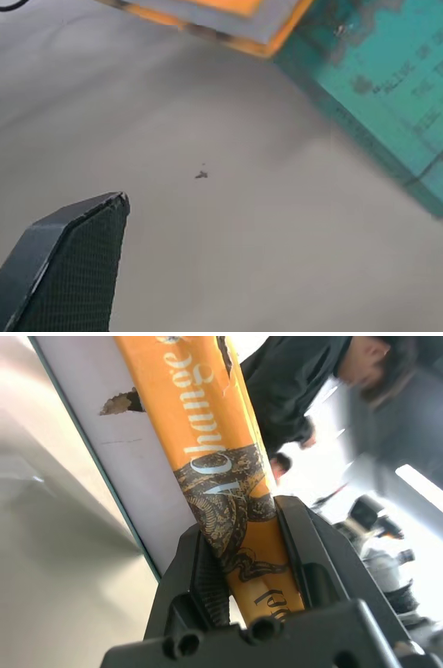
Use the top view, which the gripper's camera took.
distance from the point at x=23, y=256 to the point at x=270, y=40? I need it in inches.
7 inches

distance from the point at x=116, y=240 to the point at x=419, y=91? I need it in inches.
9 inches

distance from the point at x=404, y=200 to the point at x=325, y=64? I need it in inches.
4 inches

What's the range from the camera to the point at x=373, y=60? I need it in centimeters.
Roughly 27 centimeters.

